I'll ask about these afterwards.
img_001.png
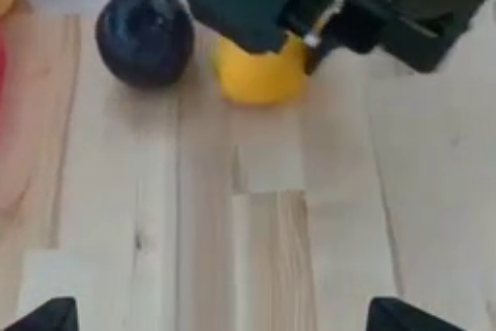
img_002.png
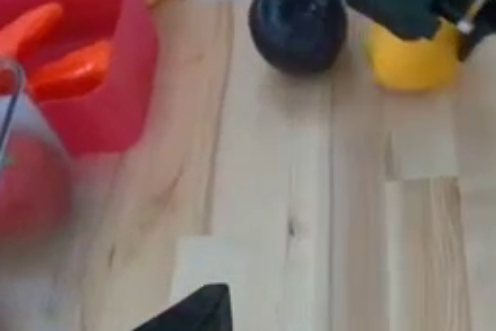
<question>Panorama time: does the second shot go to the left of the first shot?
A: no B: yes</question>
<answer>B: yes</answer>
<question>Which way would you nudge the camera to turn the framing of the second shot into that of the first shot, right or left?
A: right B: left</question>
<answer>A: right</answer>
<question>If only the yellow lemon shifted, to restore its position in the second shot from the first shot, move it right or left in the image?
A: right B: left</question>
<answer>A: right</answer>
